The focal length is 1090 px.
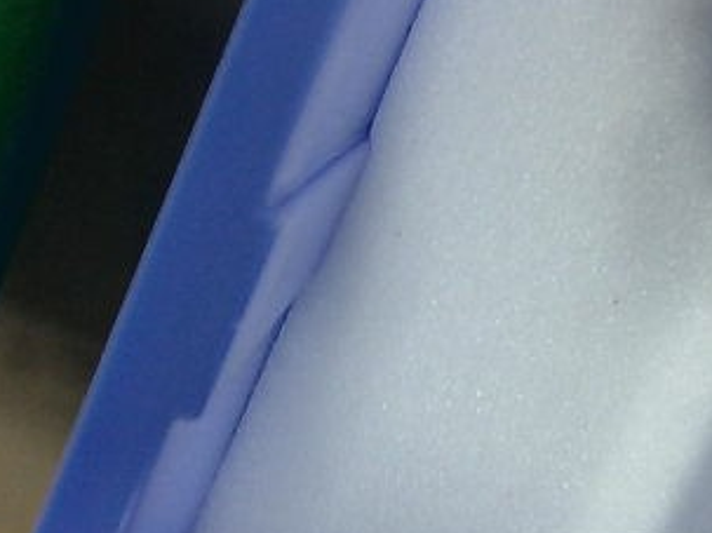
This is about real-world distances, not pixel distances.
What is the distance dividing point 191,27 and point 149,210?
4.7cm

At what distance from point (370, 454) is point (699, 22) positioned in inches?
4.89

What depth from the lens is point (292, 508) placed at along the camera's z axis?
0.865 feet

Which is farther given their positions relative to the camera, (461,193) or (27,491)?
(27,491)

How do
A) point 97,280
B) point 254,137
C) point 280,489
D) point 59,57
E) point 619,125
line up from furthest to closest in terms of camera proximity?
point 97,280, point 280,489, point 619,125, point 59,57, point 254,137

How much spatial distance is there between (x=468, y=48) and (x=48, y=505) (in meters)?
0.136

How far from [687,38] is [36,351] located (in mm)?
182

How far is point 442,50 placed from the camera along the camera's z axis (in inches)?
9.44

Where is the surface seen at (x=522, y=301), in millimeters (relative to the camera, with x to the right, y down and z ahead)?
(38, 8, 249)

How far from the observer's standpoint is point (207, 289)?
14.2 centimetres

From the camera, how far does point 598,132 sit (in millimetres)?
240

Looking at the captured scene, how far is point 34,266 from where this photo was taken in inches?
11.44

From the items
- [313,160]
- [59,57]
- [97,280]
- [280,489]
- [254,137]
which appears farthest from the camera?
[97,280]

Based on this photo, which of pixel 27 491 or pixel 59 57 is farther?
pixel 27 491

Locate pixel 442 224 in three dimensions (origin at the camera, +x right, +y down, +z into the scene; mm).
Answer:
(20, -10, 247)

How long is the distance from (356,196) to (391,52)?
34mm

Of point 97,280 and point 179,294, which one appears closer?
point 179,294

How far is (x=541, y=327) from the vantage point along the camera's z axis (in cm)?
25.0

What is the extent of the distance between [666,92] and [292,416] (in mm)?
114

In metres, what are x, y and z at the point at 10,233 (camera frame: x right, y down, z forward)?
(-0.068, -0.007, 0.228)

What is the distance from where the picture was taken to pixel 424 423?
257mm

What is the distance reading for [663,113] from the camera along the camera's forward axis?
238mm

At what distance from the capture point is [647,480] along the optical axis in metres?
0.254
